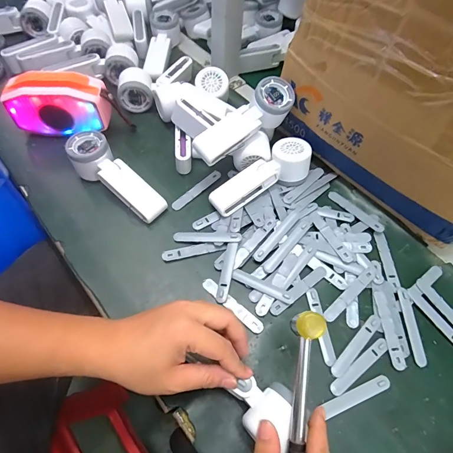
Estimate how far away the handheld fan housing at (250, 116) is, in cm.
48.4
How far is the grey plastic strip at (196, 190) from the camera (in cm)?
50.6
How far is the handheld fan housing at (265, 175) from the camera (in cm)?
49.9
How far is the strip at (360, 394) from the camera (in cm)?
37.4
